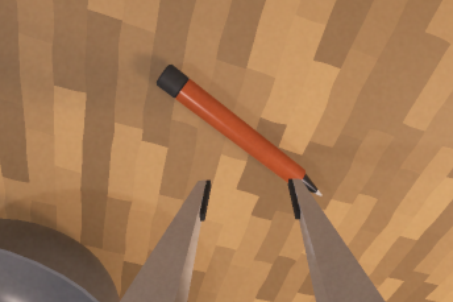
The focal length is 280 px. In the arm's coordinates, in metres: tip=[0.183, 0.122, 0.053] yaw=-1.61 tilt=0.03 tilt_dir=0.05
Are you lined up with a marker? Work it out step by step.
Marker: pixel (231, 125)
Spot straight below the gripper: (249, 147)
Error right in the picture ≈ -0.011 m
Error up in the picture ≈ 0.015 m
Picture right, in the arm's axes = (cos(yaw), sin(yaw)) = (cos(-1.61), sin(-1.61)) = (-0.039, -0.999)
Picture up, in the arm's axes = (-sin(yaw), cos(yaw)) = (0.999, -0.039)
Move = error right × picture right + error up × picture up = -0.011 × (-0.039, -0.999) + 0.015 × (0.999, -0.039) = (0.015, 0.010) m
Goal = tip + move = (0.183, 0.122) + (0.015, 0.010) = (0.198, 0.132) m
Distance to move = √(0.015² + 0.010²) = 0.018 m
Lined up (within 0.02 m)? 0.018 < 0.02, so yes
